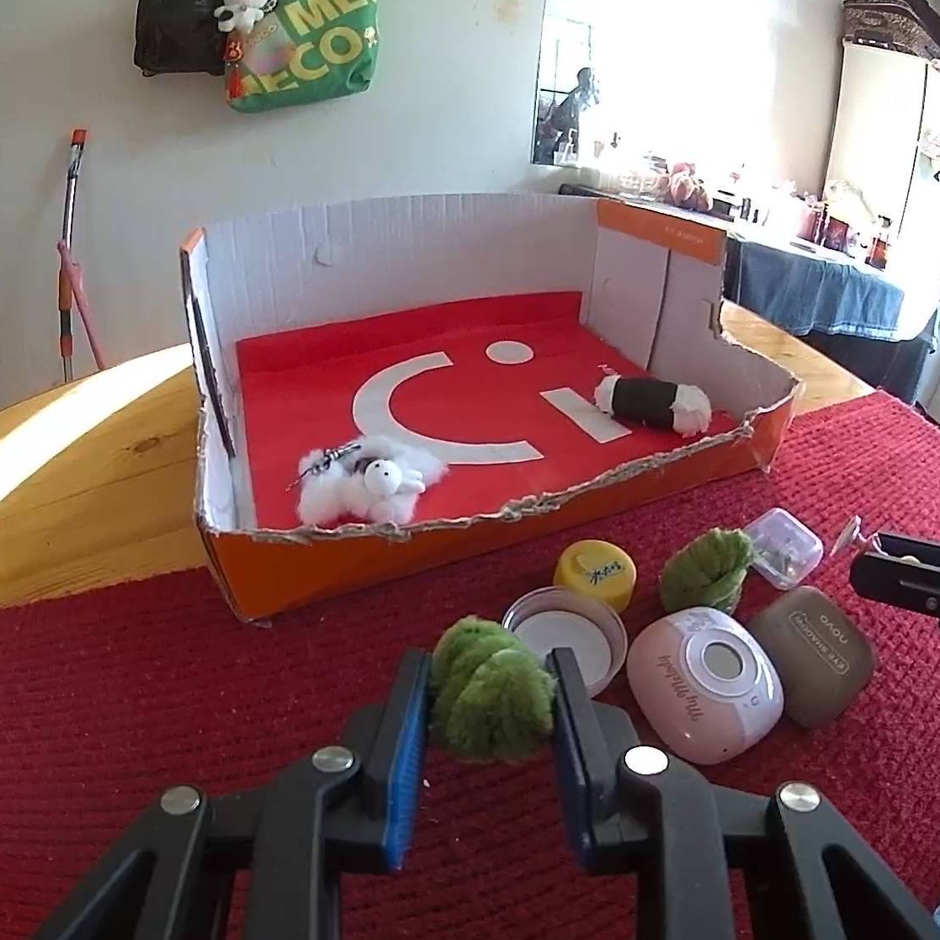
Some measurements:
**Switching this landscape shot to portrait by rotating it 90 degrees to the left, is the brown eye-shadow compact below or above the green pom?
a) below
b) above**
b

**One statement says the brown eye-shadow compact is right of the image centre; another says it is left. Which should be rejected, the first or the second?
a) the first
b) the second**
b

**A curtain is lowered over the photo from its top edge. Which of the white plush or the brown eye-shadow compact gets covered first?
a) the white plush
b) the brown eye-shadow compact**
a

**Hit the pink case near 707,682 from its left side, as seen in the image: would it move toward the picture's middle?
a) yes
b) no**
b

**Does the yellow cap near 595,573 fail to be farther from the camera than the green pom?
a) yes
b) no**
b

